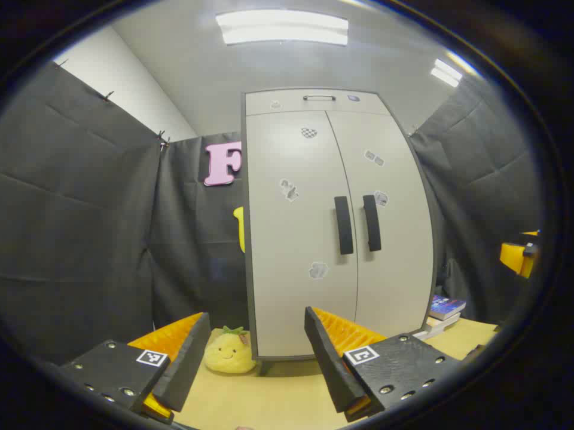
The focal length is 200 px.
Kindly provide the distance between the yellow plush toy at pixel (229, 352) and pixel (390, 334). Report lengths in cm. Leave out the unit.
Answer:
50.3
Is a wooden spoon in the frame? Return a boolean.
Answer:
False
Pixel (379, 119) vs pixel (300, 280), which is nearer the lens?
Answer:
pixel (300, 280)
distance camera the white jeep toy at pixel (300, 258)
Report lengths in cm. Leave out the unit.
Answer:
White jeep toy not visible.
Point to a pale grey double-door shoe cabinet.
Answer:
(333, 227)
